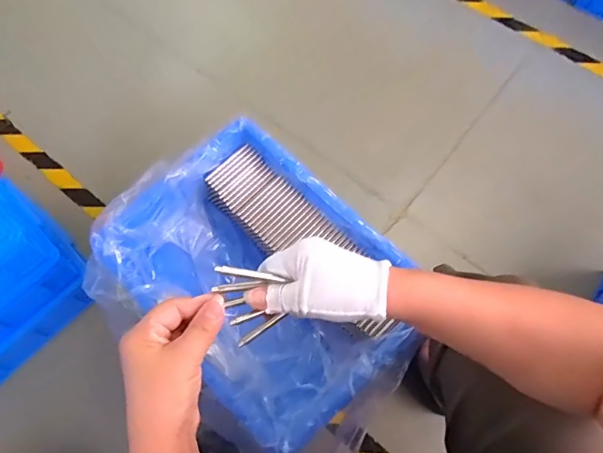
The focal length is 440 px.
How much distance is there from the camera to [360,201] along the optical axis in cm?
101.0

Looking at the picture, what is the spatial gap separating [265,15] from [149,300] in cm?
139.8

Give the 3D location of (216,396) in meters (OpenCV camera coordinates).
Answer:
(-0.107, 0.214, 0.542)

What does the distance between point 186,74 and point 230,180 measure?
544mm

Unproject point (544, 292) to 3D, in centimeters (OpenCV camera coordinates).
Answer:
(20.2, 5.5, 36.9)

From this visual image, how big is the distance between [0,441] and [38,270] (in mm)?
327

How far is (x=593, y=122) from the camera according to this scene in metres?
1.10

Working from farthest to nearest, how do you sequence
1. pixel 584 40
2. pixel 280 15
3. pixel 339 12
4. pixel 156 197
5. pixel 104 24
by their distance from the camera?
pixel 280 15 → pixel 339 12 → pixel 584 40 → pixel 104 24 → pixel 156 197

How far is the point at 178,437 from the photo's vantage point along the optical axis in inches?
12.35

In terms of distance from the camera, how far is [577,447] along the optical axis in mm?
390

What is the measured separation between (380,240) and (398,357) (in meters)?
0.16

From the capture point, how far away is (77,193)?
0.99 m

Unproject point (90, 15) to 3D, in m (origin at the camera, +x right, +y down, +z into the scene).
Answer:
(-0.481, -0.478, 1.002)

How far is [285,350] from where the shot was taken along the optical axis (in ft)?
2.13

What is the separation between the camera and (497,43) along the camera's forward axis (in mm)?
1152

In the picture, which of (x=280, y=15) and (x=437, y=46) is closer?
(x=437, y=46)

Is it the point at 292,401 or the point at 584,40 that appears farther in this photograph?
the point at 584,40

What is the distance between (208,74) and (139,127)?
21.7 cm

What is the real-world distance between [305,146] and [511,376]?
2.512 ft

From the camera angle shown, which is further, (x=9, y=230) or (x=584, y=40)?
(x=584, y=40)

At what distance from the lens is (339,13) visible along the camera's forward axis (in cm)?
146.9

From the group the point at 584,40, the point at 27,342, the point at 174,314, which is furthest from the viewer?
the point at 584,40

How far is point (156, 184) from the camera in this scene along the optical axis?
2.016 ft
